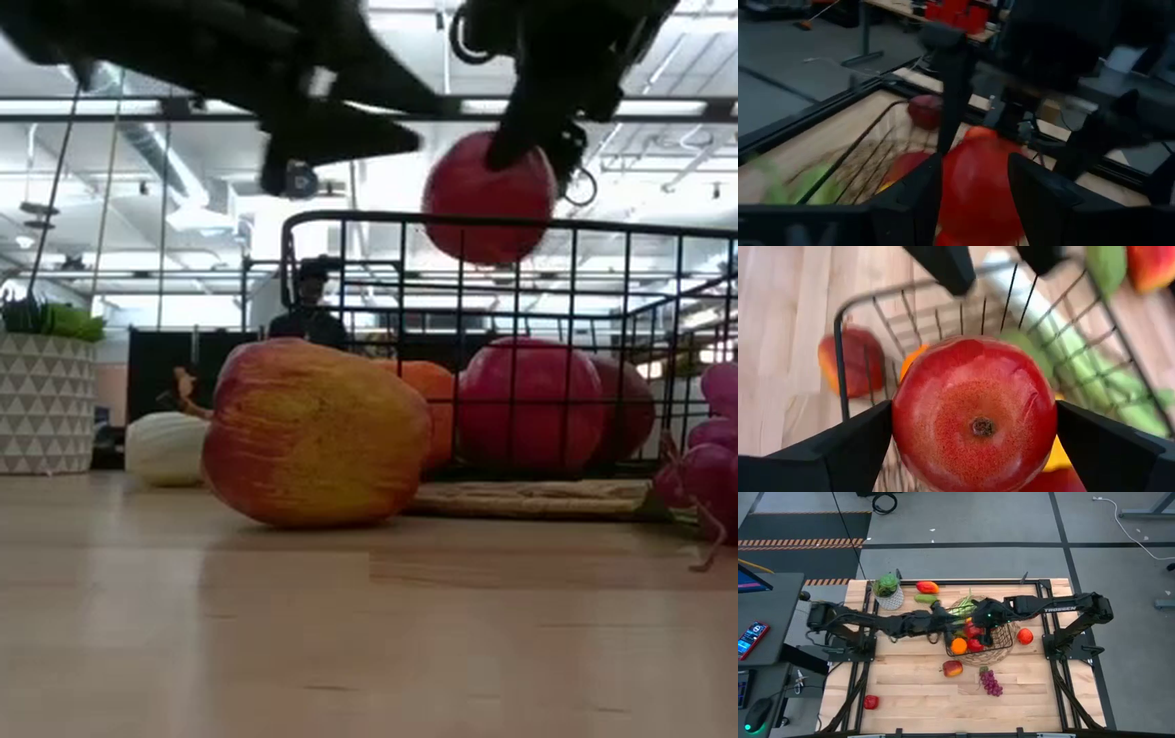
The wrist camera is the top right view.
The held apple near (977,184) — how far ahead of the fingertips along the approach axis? 2 cm
